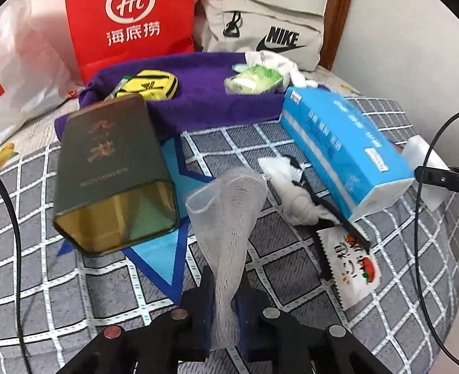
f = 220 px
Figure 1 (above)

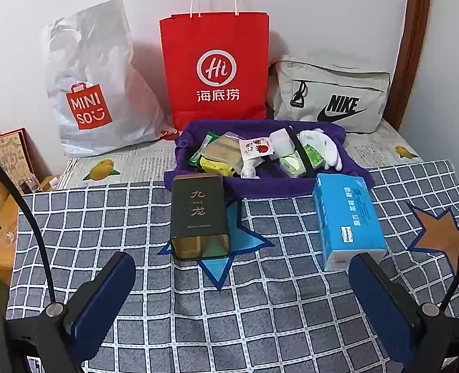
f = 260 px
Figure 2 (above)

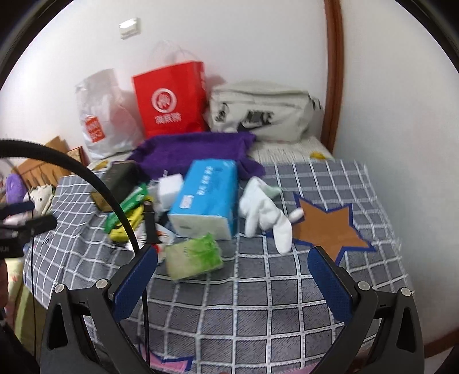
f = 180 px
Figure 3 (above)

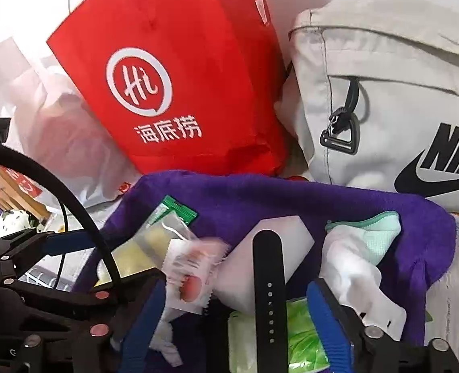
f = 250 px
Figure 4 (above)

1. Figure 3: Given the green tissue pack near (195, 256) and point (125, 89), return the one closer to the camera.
green tissue pack near (195, 256)
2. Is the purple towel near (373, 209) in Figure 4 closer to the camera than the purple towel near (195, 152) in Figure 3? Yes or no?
yes
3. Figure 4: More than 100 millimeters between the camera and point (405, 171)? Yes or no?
yes
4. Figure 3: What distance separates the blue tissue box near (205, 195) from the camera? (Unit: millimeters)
266
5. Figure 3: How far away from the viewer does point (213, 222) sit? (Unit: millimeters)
245
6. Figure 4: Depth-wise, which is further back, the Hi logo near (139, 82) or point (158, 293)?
Hi logo near (139, 82)
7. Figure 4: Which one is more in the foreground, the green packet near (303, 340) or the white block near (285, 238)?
green packet
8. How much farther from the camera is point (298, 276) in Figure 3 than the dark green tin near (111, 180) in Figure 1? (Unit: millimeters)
102
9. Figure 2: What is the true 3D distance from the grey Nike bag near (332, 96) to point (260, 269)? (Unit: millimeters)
445
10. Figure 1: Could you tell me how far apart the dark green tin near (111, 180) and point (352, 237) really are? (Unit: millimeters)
183
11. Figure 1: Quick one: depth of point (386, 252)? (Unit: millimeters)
166
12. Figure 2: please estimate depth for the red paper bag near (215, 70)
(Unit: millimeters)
517
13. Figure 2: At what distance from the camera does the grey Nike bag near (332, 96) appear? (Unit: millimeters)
557
